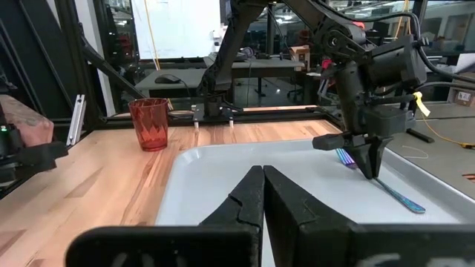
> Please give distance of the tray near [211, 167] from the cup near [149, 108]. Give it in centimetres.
18.7 cm
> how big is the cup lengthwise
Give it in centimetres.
close to 12.3 cm
